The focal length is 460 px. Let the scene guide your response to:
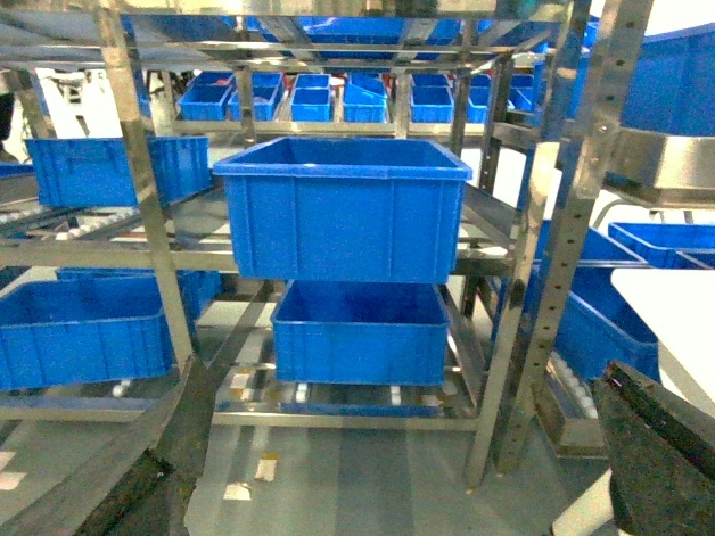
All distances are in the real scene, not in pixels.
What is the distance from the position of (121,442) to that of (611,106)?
823 millimetres

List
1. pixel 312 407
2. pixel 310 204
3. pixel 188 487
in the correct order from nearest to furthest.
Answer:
pixel 188 487, pixel 310 204, pixel 312 407

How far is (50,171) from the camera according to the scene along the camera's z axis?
112.9 cm

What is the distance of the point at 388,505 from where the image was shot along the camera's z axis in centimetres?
111.3

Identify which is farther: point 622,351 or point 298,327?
point 298,327

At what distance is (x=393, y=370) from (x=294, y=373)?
0.783 feet

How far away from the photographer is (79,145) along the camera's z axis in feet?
3.606

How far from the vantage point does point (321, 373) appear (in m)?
1.106

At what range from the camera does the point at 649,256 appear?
1.412m

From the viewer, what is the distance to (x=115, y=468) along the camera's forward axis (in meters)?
0.073

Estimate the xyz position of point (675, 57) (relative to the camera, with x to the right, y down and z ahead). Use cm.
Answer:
(48.5, -32.2, 69.6)

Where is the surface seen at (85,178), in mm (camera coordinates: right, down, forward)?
(-659, -219, 1131)

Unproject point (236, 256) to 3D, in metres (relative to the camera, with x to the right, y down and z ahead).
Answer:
(-0.178, -0.017, 0.682)

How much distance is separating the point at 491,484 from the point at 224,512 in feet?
2.201

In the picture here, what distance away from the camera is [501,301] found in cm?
88.4

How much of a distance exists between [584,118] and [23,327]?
1.216m

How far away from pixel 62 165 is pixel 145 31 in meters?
0.479

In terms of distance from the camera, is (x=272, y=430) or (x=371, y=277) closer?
(x=371, y=277)

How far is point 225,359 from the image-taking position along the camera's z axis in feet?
3.985

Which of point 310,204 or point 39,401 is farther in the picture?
point 39,401

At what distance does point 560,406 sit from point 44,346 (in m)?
1.147

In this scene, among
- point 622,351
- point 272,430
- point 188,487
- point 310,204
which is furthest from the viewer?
point 272,430

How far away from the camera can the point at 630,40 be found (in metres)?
0.670
